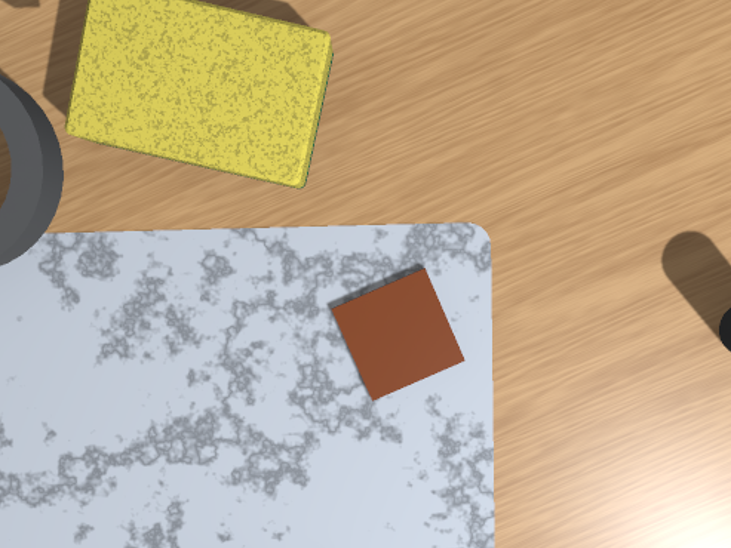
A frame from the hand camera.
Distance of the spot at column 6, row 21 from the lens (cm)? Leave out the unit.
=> 37.4
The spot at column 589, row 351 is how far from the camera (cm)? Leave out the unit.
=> 38.3
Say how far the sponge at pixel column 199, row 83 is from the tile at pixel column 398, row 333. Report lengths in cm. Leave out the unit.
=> 15.6
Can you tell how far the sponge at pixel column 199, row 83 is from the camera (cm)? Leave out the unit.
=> 34.1
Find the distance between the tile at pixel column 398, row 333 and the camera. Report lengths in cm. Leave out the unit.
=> 37.8
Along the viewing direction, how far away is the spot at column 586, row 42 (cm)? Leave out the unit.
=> 37.4
